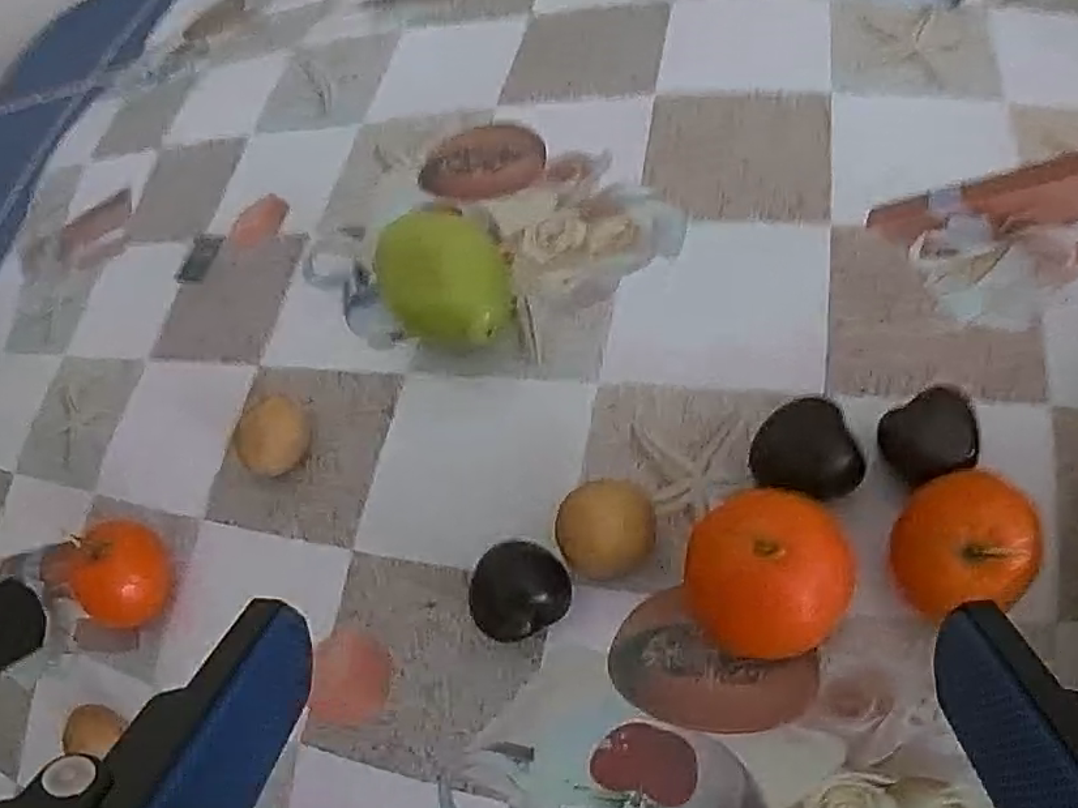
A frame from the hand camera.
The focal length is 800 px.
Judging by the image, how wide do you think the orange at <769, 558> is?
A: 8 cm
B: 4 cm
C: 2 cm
B
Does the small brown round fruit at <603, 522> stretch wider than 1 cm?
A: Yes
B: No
A
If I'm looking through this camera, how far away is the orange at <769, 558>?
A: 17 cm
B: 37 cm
A
